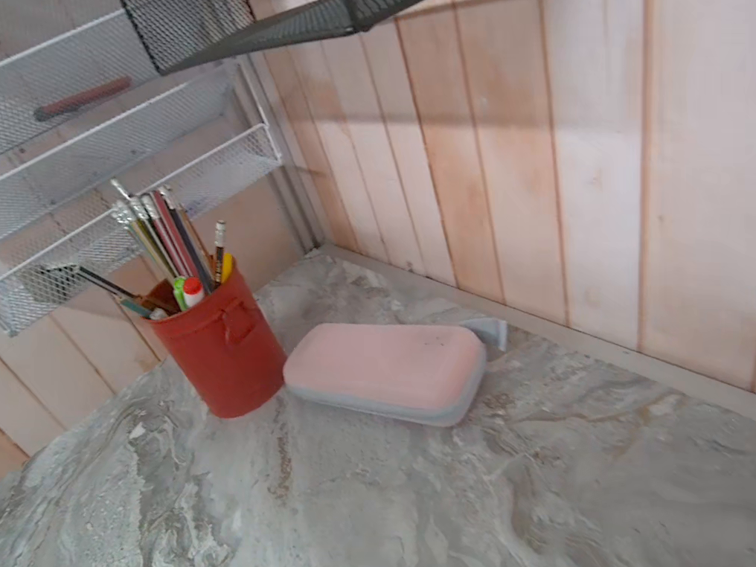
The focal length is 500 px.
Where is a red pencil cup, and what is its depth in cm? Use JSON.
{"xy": [220, 340], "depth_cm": 43.5}
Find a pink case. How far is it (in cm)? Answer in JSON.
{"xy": [404, 371], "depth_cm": 38.2}
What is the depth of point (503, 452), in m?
0.34
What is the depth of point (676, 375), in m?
0.34
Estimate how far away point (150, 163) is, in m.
0.56
